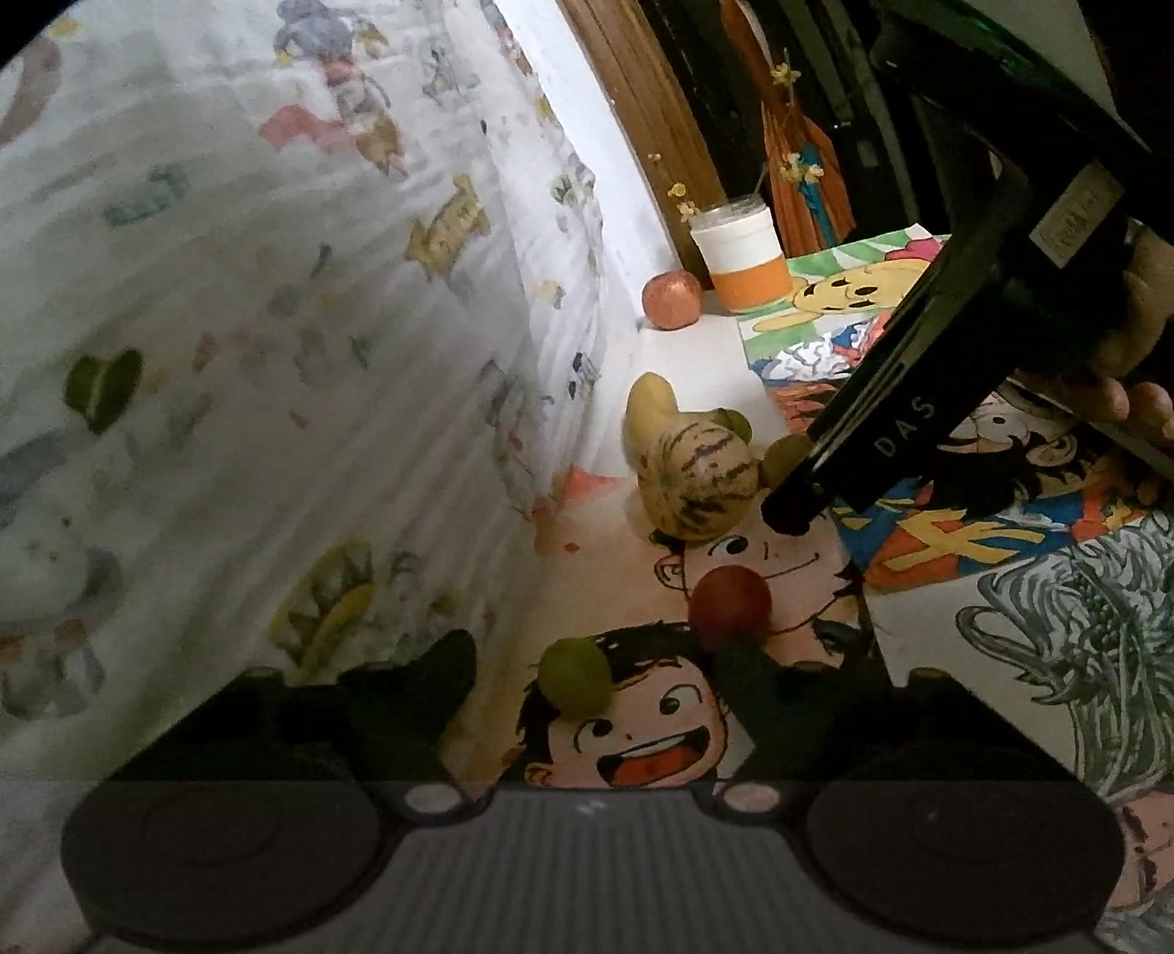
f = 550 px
[request] If the photo is revealed on screen with an upward wipe, which of the green grape at pixel x=574, y=676 or the striped melon shows up first?
[A] the striped melon [B] the green grape
[reply] B
[request] A helper must lay a rope straight from the camera to one object. Which requires the longest rope, the green grape at pixel x=574, y=676 or the banana?
[A] the banana [B] the green grape
[reply] A
[request] Which side of the photo, top or bottom, should a crop start from so that the banana disappears before the green grape at pixel x=574, y=676?
[A] top [B] bottom
[reply] A
